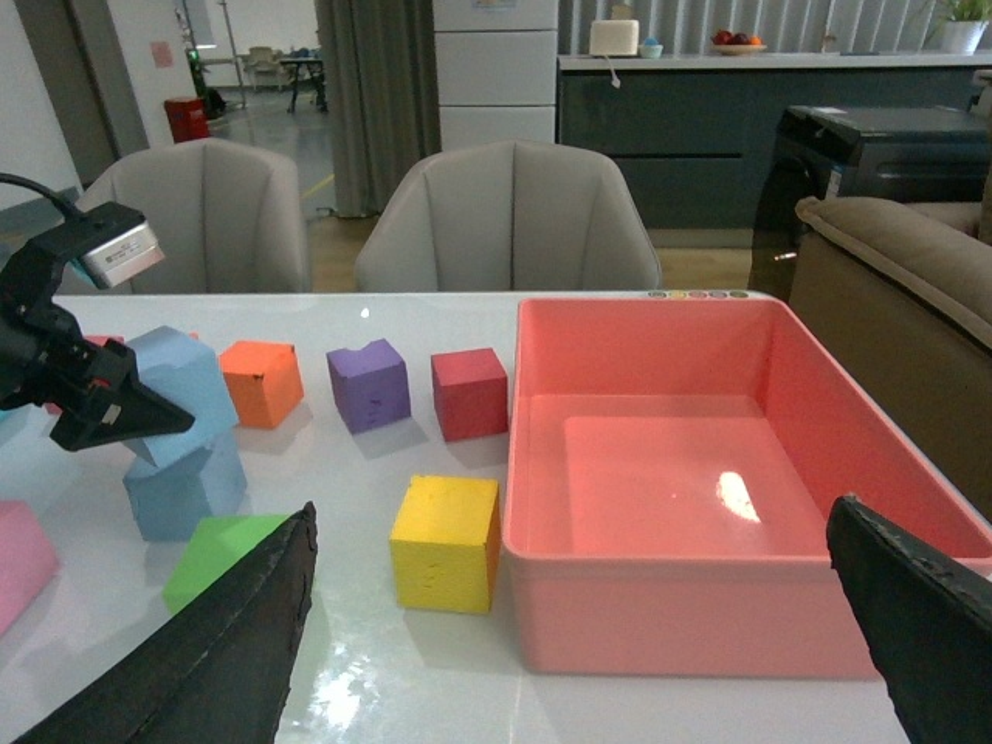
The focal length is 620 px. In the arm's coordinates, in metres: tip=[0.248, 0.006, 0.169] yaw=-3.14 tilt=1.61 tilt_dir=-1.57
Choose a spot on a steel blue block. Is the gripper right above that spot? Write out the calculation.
Steel blue block: pixel (186, 484)
Where the gripper would land: below the picture
Gap right in the picture: about -0.234 m
Gap up in the picture: about 0.270 m
Picture right, in the arm's axes = (cos(yaw), sin(yaw)) = (cos(-3.14), sin(-3.14)) = (-1.000, -0.002)
Picture up, in the arm's axes = (-sin(yaw), cos(yaw)) = (0.002, -1.000)
Move = gap right * picture right + gap up * picture up = -0.234 * (-1.000, -0.002) + 0.270 * (0.002, -1.000) = (0.235, -0.270) m
New position = tip + move = (0.248, 0.006) + (0.235, -0.270) = (0.483, -0.264) m
Length of the move = sqrt(0.235^2 + (-0.270)^2) = 0.358 m
Lined up (within 0.02 m)? 0.358 >= 0.02, so no
